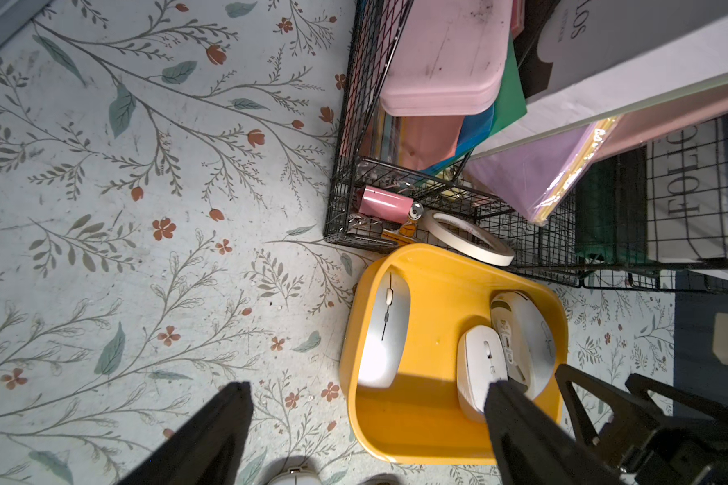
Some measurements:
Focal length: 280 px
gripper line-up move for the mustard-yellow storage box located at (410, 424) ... right 4 centimeters and down 18 centimeters
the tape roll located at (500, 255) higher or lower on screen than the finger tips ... higher
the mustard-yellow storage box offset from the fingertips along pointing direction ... 9 centimeters
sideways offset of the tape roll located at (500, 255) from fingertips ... right 12 centimeters
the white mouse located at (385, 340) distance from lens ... 25 centimeters
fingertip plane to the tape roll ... 15 centimeters
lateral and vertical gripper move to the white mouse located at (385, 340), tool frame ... right 2 centimeters and down 11 centimeters
